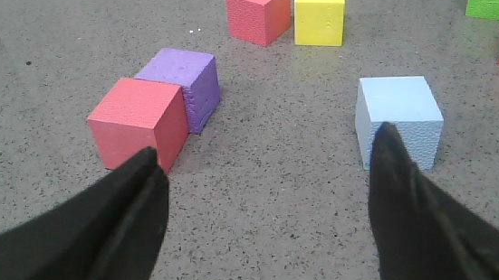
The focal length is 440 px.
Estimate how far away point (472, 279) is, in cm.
7.0
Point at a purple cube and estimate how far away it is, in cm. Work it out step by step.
Pixel: (191, 70)
Endpoints: (159, 52), (216, 107)
Size in the image = √((216 − 159)² + (107 − 52)²) = 79 px
Physical size ≈ 8.1 cm
Depth = focal length × physical size / size in the image = 440 × 8.1 / 79 = 45.1 cm
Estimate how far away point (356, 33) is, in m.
0.59
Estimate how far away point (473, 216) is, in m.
0.08
